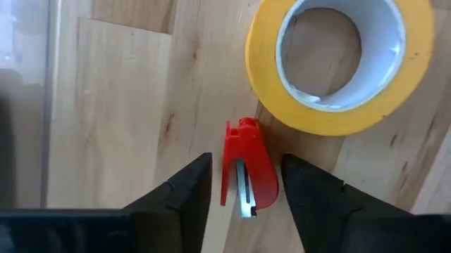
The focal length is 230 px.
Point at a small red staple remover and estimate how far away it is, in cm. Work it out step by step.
Pixel: (244, 150)
Edges: (248, 217), (253, 118)
Apparent span = √((253 - 248)² + (217 - 118)²) = 99 px
Physical span ≈ 4.3 cm
Depth = focal length × physical span / apparent span = 230 × 4.3 / 99 = 10.0 cm
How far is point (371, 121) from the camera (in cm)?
8.0
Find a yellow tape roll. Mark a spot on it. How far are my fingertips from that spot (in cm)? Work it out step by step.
Where the fingertips would meet: pixel (248, 168), depth ≈ 11.0 cm
Yellow tape roll: pixel (393, 22), depth ≈ 7.5 cm
Forward = object depth - fingertip depth = 7.5 - 11.0 = -3.5 cm
Right of the fingertips ≈ 4.5 cm
Down from the fingertips ≈ -5.5 cm
Distance = √(forward² + right² + down²) = √((-3.5)² + 4.5² + (-5.5)²) = 7.9 cm
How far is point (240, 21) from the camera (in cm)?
9.8
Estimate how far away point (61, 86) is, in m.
0.110
